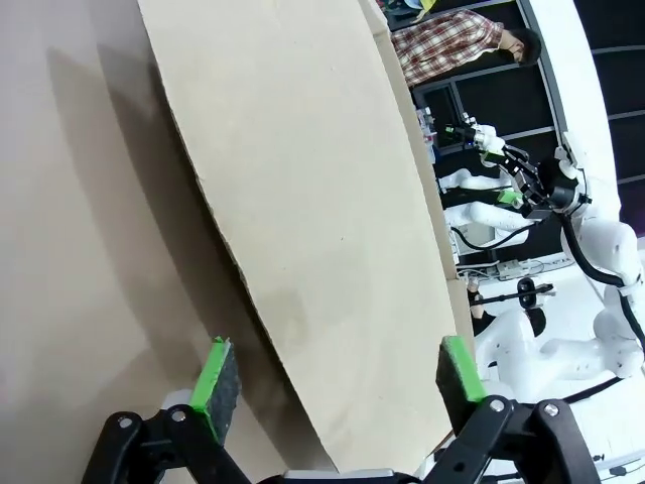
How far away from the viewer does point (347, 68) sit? 17.6 cm
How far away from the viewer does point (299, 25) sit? 15.7 cm
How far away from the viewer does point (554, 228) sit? 419.0 cm
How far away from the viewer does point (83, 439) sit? 9.1 cm
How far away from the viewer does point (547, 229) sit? 424.2 cm
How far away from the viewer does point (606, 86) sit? 309.4 cm
